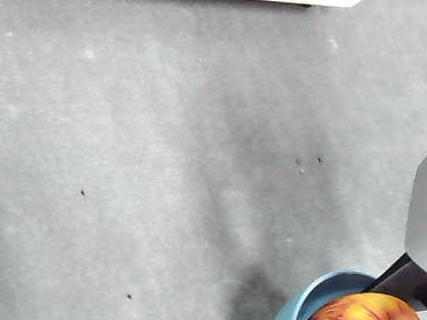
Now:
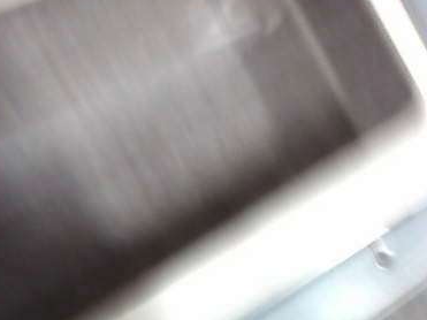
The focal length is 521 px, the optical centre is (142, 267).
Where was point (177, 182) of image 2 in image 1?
[206, 126]
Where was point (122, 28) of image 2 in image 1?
[195, 55]
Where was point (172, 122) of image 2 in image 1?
[209, 100]
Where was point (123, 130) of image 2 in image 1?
[187, 95]
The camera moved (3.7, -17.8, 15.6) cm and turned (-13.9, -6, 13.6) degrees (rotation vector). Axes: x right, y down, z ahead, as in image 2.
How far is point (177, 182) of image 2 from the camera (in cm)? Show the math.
Same point in image 1: (206, 126)
Lens distortion: small
Corrected for the turn = (206, 126) rotated by (13.9, 6, -13.6) degrees = (216, -45)
Disparity in y = -45 - 182 = -227 px
Pixels from centre = -45 - 267 = -312 px
Depth = (focal length * move down - pixels from centre * move ahead) / disparity = (521 * (-17.8) - (-312) * 15.6) / (-227) = (-9273.8 - (-4867.2)) / (-227) = -4406.6 / (-227) = 19.4 cm
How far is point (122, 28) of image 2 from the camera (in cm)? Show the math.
Same point in image 1: (195, 55)
Lens distortion: small
Corrected for the turn = (195, 55) rotated by (13.9, 6, -13.6) degrees = (186, -130)
Disparity in y = -130 - 28 = -158 px
Pixels from centre = -130 - 267 = -397 px
Depth = (focal length * move down - pixels from centre * move ahead) / disparity = (521 * (-17.8) - (-397) * 15.6) / (-158) = (-9273.8 - (-6193.2)) / (-158) = -3080.6 / (-158) = 19.5 cm
